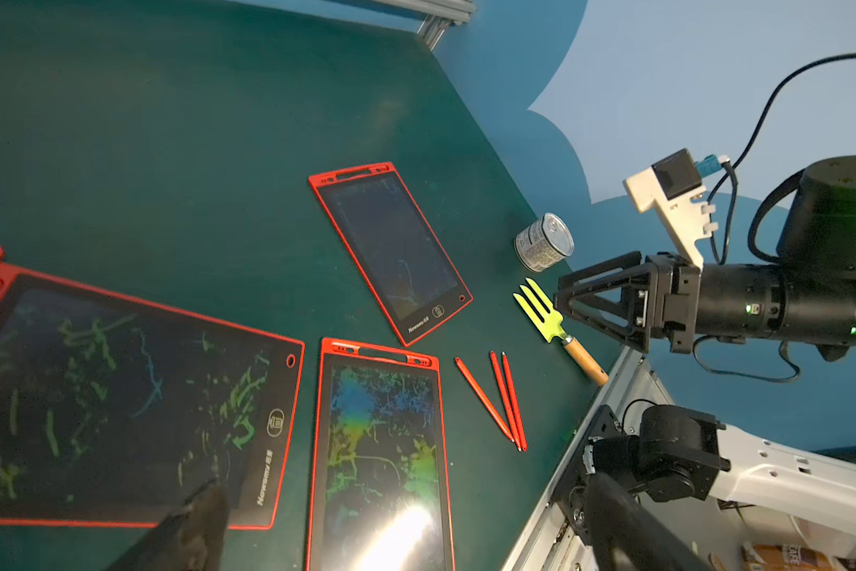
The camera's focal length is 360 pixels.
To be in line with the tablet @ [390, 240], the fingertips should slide 2.1 centimetres left.
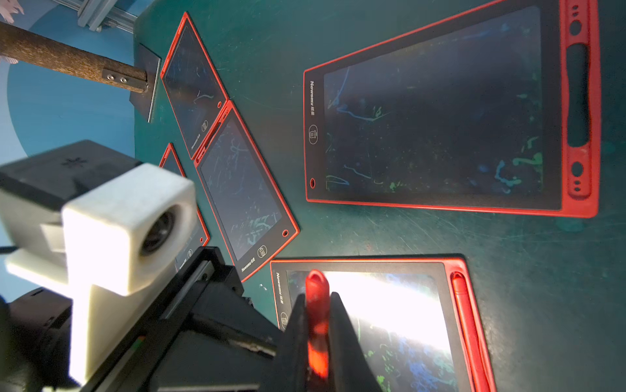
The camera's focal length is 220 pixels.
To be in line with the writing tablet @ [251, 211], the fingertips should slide 9.6 centimetres left.
